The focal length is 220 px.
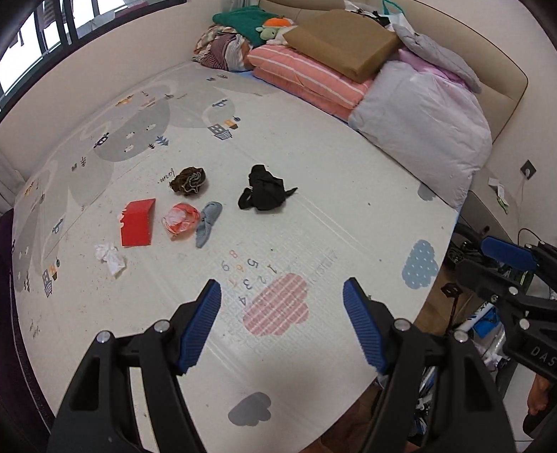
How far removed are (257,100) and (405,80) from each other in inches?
22.75

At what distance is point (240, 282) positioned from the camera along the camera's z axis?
0.463 metres

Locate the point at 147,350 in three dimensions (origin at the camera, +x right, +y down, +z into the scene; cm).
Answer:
(-5.0, 4.7, 6.2)

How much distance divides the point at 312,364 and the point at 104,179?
848 millimetres

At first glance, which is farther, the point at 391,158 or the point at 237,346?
the point at 391,158

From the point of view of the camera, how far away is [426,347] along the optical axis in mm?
62

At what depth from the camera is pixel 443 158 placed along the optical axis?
0.511 m

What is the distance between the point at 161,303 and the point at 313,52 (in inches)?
37.80

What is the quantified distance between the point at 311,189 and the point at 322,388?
496mm

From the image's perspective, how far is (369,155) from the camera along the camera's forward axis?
0.674 meters

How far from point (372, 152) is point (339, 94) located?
244 millimetres

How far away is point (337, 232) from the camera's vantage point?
531 mm

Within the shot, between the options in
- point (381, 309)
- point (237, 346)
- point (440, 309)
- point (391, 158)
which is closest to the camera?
point (381, 309)

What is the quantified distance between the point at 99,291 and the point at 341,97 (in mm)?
985

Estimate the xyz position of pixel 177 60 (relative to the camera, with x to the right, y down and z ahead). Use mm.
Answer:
(-690, -1127, 1042)

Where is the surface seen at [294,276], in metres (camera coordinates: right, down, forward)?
(0.036, 0.112, 0.476)

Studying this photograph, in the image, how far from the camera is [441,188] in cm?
58.0

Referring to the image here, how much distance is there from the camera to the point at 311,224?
0.537 m

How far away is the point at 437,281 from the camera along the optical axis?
967 millimetres

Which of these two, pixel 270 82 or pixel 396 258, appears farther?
pixel 270 82

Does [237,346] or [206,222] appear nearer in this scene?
[237,346]

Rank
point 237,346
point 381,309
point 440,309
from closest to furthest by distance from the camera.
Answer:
1. point 381,309
2. point 237,346
3. point 440,309

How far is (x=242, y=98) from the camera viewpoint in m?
0.800
